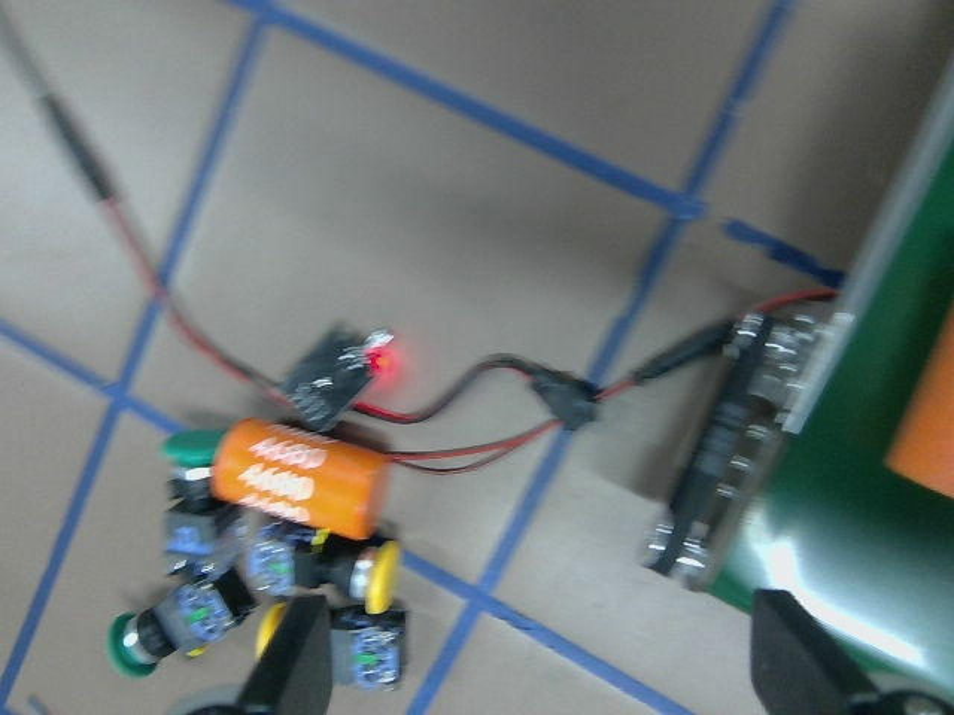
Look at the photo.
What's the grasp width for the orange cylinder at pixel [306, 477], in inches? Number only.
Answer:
2
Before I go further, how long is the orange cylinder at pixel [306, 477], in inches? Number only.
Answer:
4
